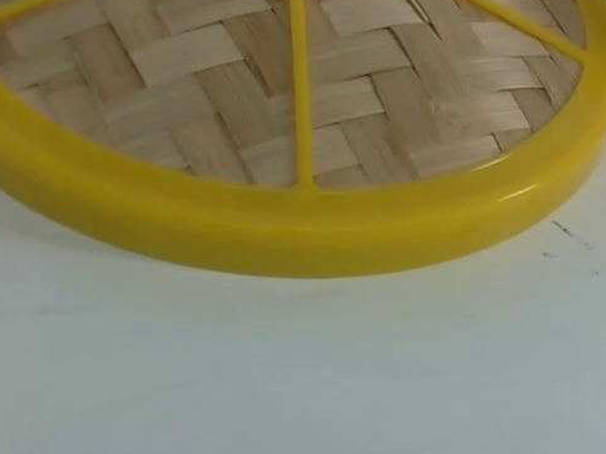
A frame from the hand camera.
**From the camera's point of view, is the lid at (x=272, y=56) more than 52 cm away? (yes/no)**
no

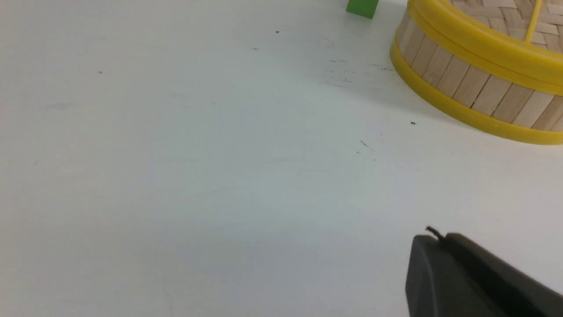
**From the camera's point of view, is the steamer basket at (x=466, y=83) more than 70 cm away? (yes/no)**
no

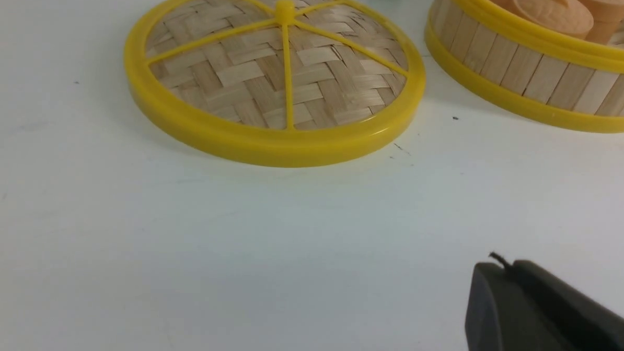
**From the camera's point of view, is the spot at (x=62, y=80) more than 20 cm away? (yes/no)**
yes

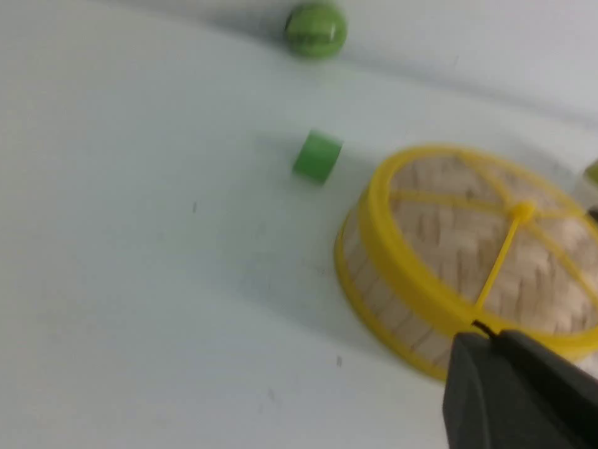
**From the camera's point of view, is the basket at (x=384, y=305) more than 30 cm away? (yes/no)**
yes

